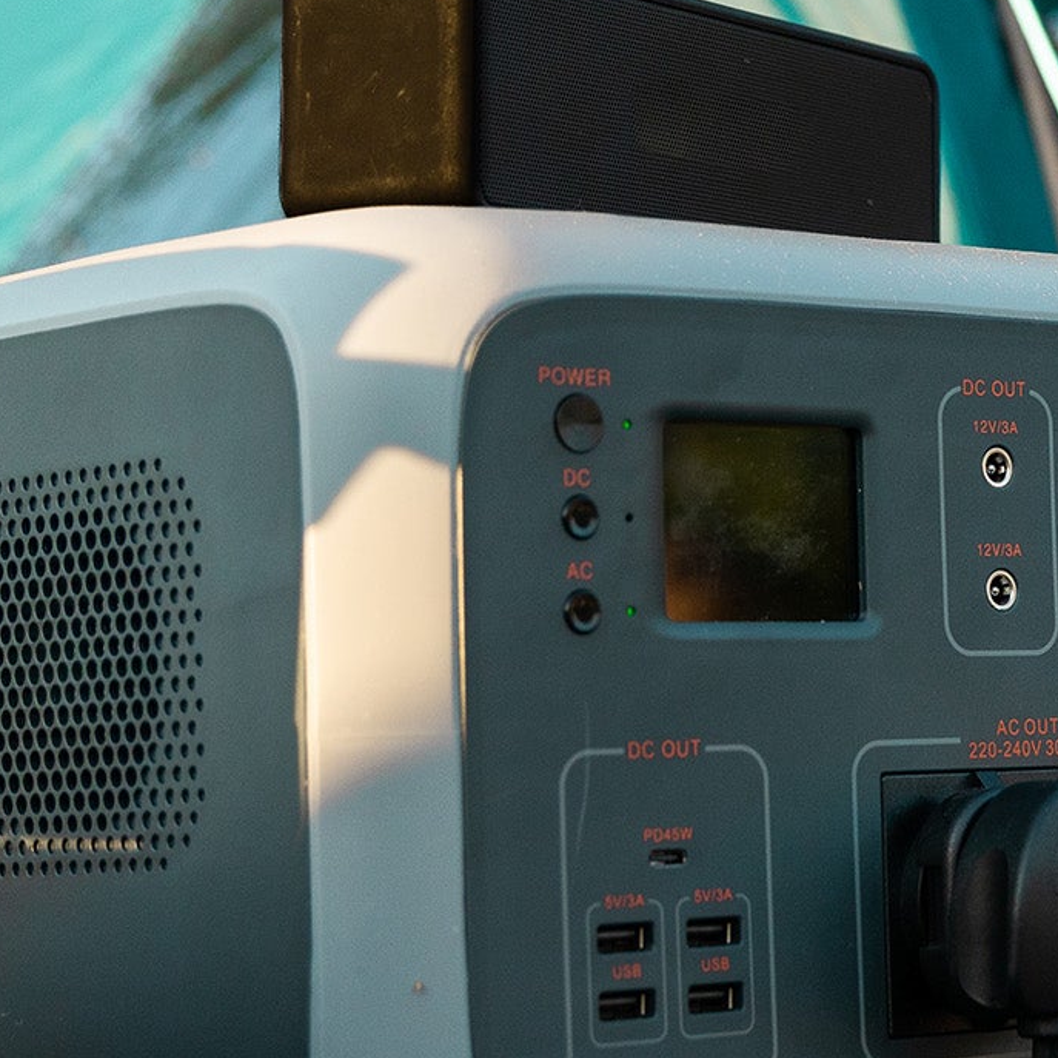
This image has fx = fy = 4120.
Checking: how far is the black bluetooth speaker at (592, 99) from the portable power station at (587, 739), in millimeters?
156mm
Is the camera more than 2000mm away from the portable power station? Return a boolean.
false
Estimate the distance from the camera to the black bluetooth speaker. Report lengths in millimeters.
888mm
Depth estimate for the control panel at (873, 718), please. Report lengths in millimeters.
853mm
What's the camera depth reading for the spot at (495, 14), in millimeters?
869mm
